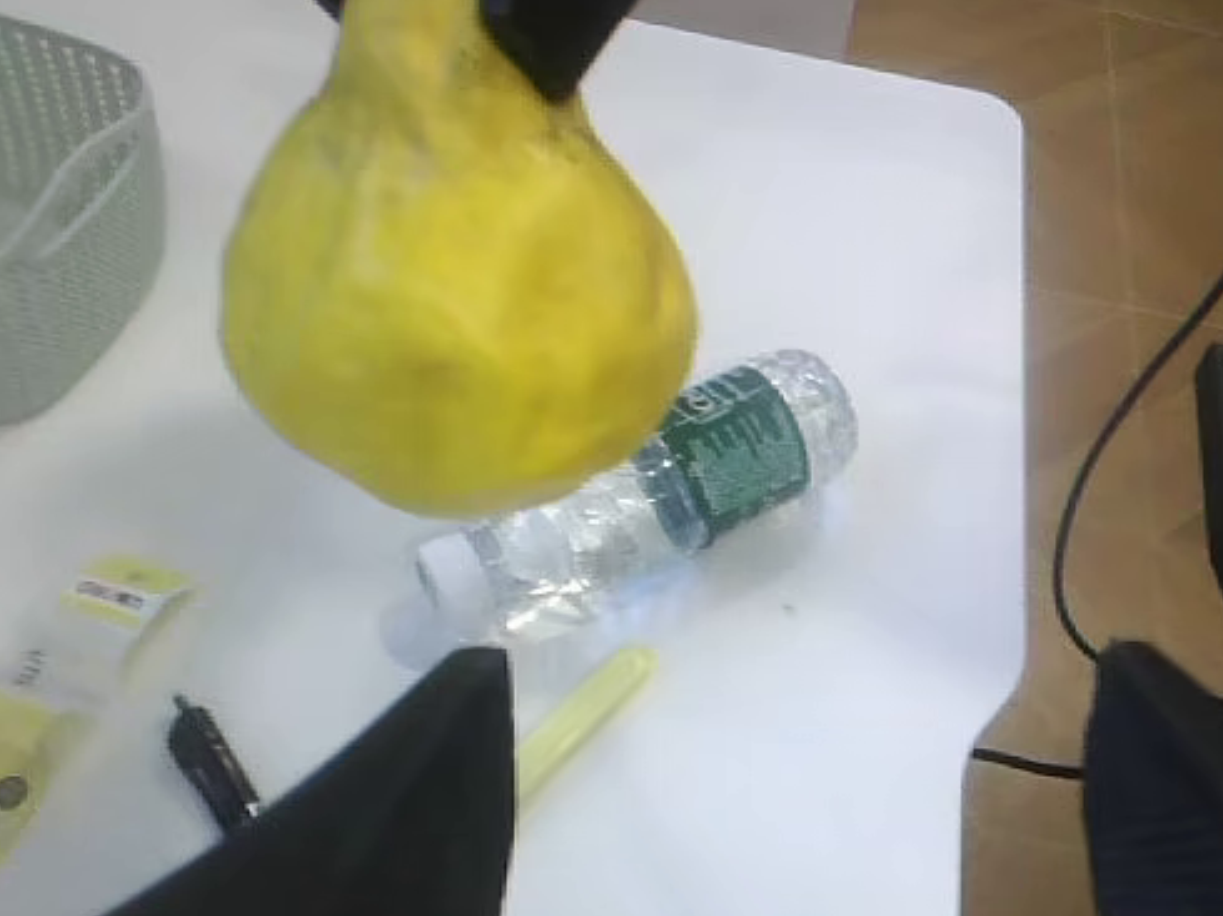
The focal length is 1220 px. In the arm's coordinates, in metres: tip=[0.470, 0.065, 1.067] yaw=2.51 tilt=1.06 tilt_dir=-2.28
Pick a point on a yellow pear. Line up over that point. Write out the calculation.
Yellow pear: at (460, 305)
Spot straight below the gripper: below the picture
Offset right in the picture ≈ -0.041 m
Offset up in the picture ≈ 0.051 m
Picture right, in the arm's axes = (cos(yaw), sin(yaw)) = (cos(2.51), sin(2.51)) = (-0.807, 0.590)
Picture up, in the arm's axes = (-sin(yaw), cos(yaw)) = (-0.590, -0.807)
Move = offset right × picture right + offset up × picture up = -0.041 × (-0.807, 0.590) + 0.051 × (-0.590, -0.807) = (0.003, -0.065) m
Goal = tip + move = (0.470, 0.065) + (0.003, -0.065) = (0.473, 0.000) m
Length of the move = √(0.003² + (-0.065)²) = 0.065 m
Lined up to begin with (within 0.02 m)? 0.065 ≥ 0.02, so no
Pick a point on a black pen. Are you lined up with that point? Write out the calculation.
Black pen: at (198, 747)
Spot straight below the gripper: below the picture
Offset right in the picture ≈ -0.153 m
Offset up in the picture ≈ 0.119 m
Picture right, in the arm's axes = (cos(yaw), sin(yaw)) = (cos(2.51), sin(2.51)) = (-0.807, 0.590)
Picture up, in the arm's axes = (-sin(yaw), cos(yaw)) = (-0.590, -0.807)
Move = offset right × picture right + offset up × picture up = -0.153 × (-0.807, 0.590) + 0.119 × (-0.590, -0.807) = (0.053, -0.186) m
Goal = tip + move = (0.470, 0.065) + (0.053, -0.186) = (0.523, -0.121) m
Length of the move = √(0.053² + (-0.186)²) = 0.193 m
Lined up (within 0.02 m)? 0.193 ≥ 0.02, so no
